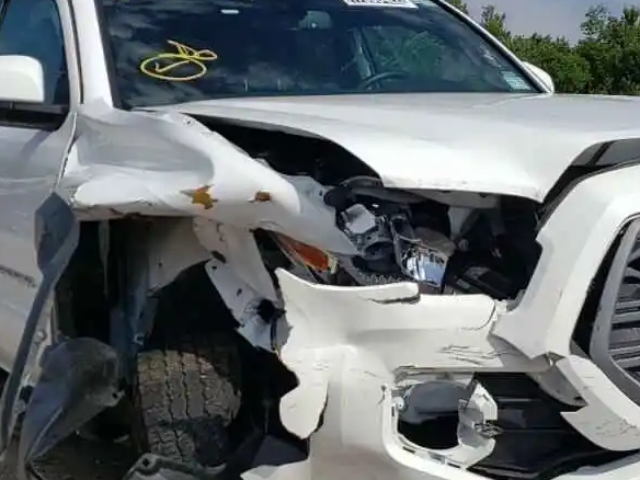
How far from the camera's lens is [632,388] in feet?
7.82

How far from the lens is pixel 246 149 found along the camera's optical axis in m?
2.88

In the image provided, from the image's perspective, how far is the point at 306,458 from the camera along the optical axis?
252cm

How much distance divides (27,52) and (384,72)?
1.34 metres

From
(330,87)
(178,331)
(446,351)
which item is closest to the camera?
(446,351)

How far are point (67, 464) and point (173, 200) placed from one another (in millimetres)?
870

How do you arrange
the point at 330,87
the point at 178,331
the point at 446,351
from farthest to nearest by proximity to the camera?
1. the point at 330,87
2. the point at 178,331
3. the point at 446,351

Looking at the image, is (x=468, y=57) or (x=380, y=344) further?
(x=468, y=57)

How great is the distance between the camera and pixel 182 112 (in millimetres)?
3127

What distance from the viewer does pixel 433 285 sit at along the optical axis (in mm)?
2487

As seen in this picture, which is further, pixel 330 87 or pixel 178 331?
pixel 330 87

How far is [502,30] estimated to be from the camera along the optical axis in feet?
130

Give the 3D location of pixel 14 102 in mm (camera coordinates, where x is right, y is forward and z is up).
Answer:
(-946, 3641, 429)

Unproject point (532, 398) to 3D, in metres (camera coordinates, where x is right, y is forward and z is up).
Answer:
(0.45, 2.44, -0.34)

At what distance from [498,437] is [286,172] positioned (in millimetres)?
797

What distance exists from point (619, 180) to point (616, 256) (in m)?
0.19

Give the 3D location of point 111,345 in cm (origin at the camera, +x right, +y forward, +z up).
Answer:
(-54, 304, -28)

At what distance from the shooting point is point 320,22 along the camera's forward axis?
420cm

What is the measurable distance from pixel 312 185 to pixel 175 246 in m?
0.48

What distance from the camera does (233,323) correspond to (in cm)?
281

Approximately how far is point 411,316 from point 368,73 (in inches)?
72.9

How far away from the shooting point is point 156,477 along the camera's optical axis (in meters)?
2.67

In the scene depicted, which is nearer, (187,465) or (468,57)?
(187,465)
